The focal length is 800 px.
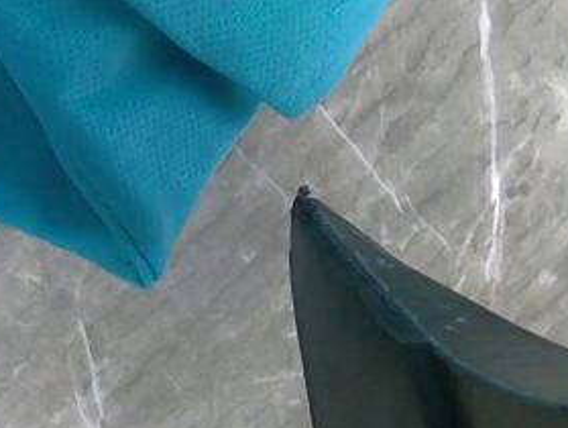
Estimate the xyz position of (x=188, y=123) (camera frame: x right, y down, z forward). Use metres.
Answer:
(-0.019, -0.018, 0.156)

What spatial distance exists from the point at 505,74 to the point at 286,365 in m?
0.107

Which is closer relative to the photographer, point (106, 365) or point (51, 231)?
point (51, 231)

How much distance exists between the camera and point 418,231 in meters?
0.246

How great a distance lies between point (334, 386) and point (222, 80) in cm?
6.7

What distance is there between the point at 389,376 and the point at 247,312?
0.145m

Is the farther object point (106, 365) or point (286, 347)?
point (286, 347)

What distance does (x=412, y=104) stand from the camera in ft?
0.730

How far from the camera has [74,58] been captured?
13.8cm

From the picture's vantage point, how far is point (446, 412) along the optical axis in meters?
0.074

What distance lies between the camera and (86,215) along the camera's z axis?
0.161 meters

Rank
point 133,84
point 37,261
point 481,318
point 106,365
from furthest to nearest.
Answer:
point 106,365
point 37,261
point 133,84
point 481,318

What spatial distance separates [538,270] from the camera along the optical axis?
0.277m

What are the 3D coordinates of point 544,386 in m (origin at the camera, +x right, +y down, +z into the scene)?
(0.021, 0.014, 0.072)

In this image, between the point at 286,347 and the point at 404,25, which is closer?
the point at 404,25

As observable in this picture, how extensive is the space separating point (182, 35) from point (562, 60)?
14.0 centimetres

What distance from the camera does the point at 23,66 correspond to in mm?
138

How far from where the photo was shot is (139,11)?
0.436 ft

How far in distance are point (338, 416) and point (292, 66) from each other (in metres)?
0.066

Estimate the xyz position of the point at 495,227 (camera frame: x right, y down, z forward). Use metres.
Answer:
(0.064, 0.003, 0.260)

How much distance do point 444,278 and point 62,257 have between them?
0.122 m

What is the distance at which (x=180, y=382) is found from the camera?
236mm

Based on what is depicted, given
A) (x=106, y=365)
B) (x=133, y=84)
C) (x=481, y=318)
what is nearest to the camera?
(x=481, y=318)
